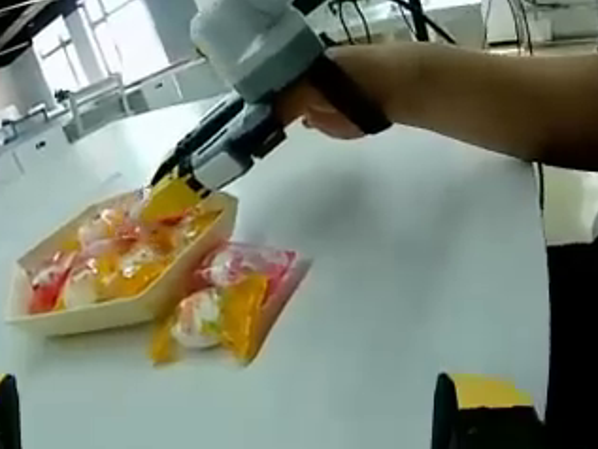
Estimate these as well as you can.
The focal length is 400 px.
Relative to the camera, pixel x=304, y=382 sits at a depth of 18.0 cm.
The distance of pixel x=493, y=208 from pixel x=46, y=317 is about 30.8 cm.
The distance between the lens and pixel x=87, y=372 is 21.2 cm.
